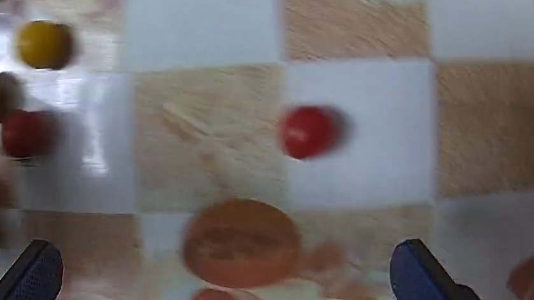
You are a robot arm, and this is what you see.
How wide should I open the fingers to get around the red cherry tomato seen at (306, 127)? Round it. Around 0.02 m.
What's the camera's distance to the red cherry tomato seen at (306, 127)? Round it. Around 0.14 m.
